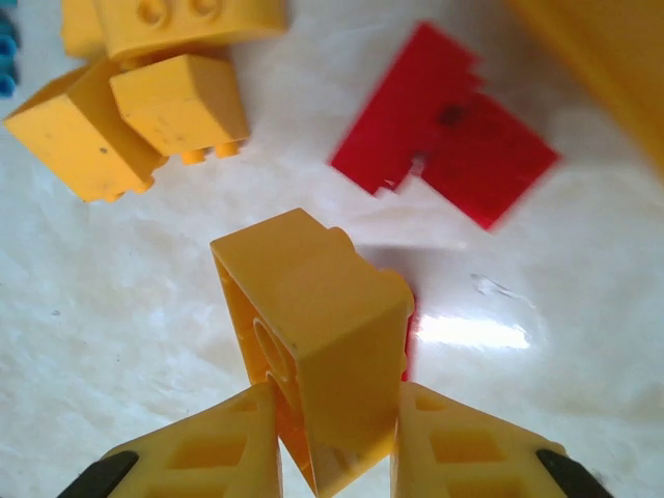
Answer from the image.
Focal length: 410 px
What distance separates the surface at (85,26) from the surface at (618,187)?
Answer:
About 198 mm
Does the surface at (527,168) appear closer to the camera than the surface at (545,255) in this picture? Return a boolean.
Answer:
True
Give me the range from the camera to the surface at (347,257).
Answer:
About 78 mm
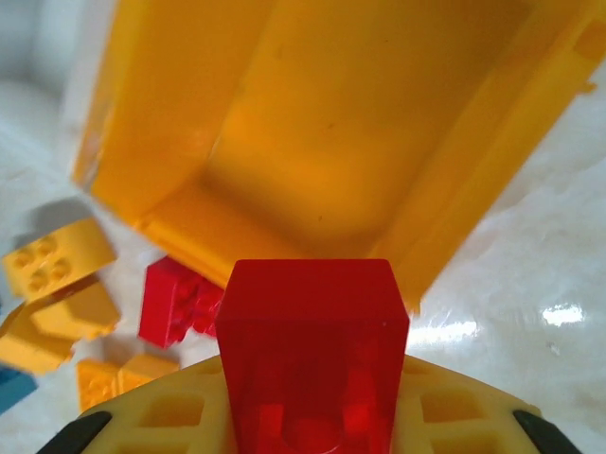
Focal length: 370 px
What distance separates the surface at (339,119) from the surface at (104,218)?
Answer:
About 160 mm
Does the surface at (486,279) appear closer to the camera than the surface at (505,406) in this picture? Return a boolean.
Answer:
False
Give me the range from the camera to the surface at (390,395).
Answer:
About 63 mm
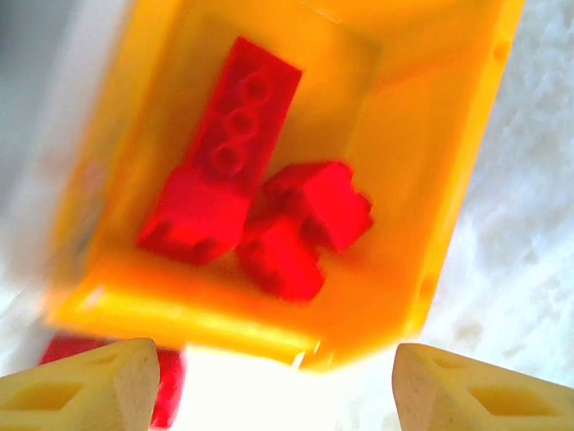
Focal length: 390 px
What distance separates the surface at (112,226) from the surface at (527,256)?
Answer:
About 258 mm
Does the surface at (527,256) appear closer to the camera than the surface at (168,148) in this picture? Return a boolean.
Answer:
False
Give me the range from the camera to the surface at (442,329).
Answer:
About 244 mm
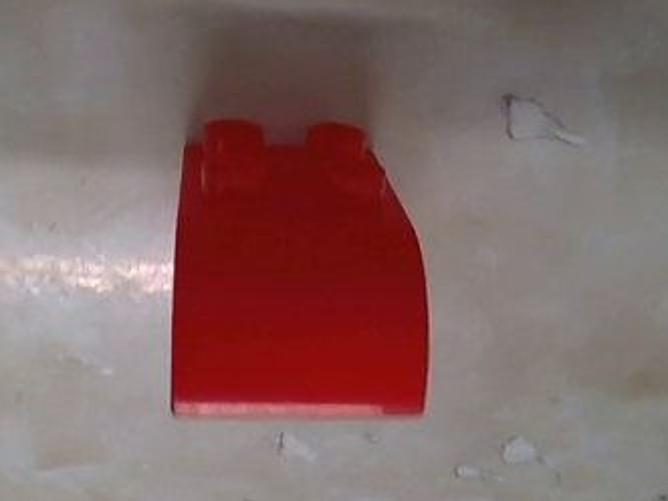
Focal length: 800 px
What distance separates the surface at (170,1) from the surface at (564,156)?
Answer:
About 71 mm
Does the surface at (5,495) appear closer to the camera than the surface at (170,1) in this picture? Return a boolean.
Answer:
False
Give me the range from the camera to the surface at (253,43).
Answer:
About 124 mm
